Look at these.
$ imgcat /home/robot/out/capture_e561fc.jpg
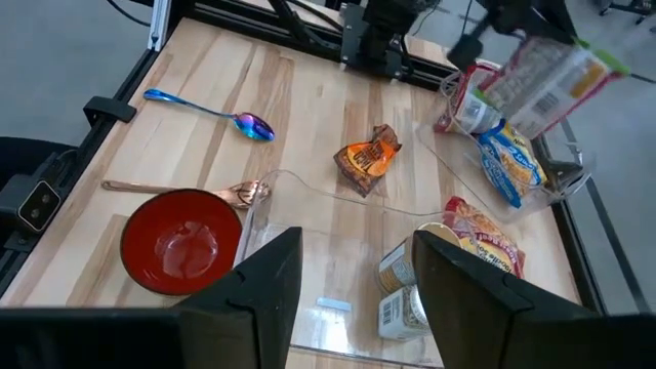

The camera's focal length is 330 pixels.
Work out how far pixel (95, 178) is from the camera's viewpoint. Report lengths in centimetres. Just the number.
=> 40.8
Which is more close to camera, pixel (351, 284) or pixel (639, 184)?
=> pixel (351, 284)
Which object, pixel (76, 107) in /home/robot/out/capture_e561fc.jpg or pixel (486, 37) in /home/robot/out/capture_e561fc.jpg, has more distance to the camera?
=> pixel (76, 107) in /home/robot/out/capture_e561fc.jpg
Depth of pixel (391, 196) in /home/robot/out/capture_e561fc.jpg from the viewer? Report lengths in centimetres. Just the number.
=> 51.9
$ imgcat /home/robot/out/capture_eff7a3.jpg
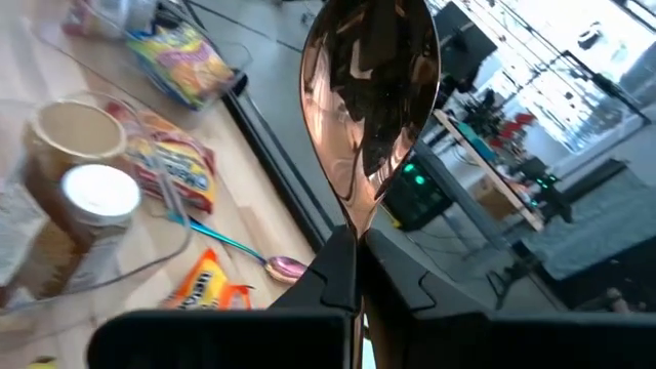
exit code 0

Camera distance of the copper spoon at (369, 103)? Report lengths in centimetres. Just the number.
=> 10.0
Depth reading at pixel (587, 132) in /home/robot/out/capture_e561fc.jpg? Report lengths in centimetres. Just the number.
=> 248.3
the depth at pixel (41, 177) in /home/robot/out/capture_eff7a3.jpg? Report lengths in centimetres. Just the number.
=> 22.3
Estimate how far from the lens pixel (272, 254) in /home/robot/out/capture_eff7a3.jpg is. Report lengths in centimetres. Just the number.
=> 45.7
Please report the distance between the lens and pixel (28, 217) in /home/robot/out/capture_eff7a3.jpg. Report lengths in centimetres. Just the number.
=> 19.9
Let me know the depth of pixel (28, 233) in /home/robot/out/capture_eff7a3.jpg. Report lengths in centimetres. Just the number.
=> 19.9
